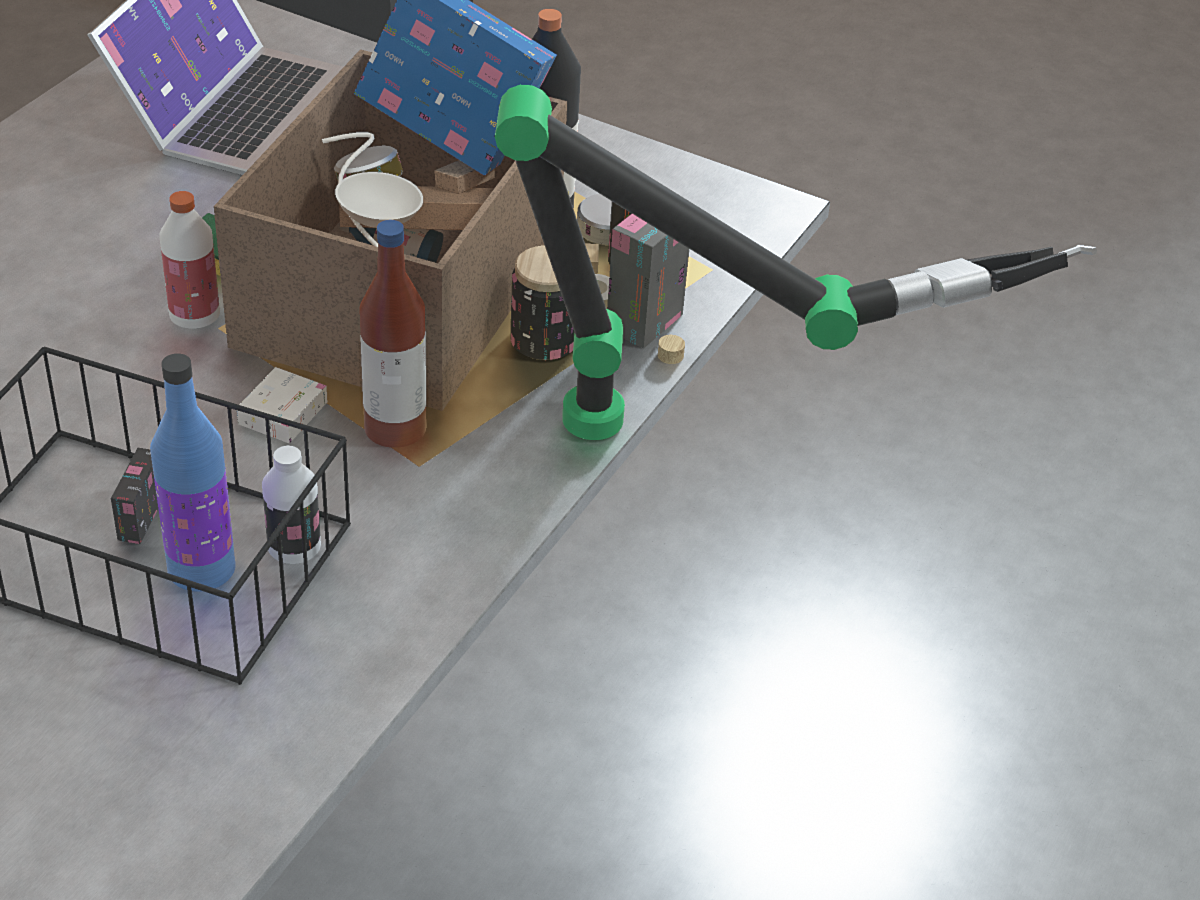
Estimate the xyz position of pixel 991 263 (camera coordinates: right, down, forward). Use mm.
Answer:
(450, -214, 2226)

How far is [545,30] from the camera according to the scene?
2527mm

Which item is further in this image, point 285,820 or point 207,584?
point 207,584

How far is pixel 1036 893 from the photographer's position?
3061 mm

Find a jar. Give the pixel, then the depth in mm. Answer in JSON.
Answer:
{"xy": [538, 309], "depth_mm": 2431}

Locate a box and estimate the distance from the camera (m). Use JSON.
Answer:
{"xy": [646, 280], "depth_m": 2.448}

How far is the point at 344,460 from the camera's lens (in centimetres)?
218.2

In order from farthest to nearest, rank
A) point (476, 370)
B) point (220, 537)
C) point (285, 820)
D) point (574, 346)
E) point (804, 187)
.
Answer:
1. point (804, 187)
2. point (476, 370)
3. point (574, 346)
4. point (220, 537)
5. point (285, 820)

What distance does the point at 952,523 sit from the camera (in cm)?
367.3

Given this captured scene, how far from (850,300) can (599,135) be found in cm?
84.4

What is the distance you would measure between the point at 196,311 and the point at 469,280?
0.378m

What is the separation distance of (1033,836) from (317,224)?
1523 mm

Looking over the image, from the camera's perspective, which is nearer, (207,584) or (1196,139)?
(207,584)

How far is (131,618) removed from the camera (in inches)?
83.87

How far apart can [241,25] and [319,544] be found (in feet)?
3.557

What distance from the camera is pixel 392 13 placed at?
2462mm

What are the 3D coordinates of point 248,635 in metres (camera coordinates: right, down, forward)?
(-0.385, 0.203, 2.121)

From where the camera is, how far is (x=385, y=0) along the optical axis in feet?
14.612

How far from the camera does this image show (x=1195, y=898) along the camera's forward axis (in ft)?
10.071
